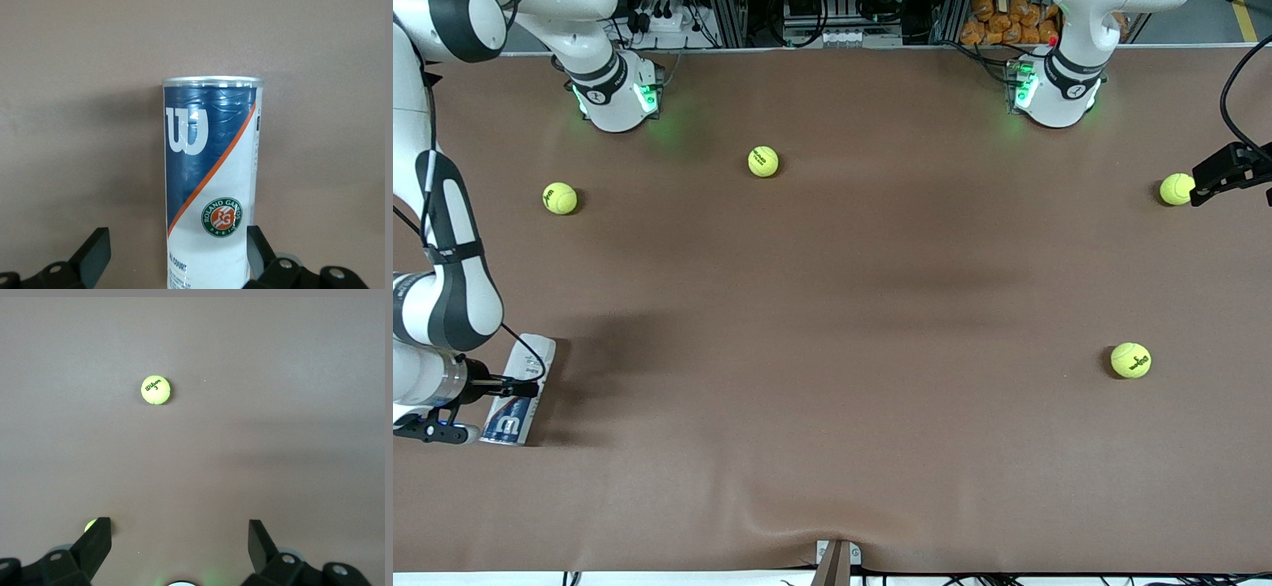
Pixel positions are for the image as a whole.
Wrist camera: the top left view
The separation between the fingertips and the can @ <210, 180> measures 44mm.
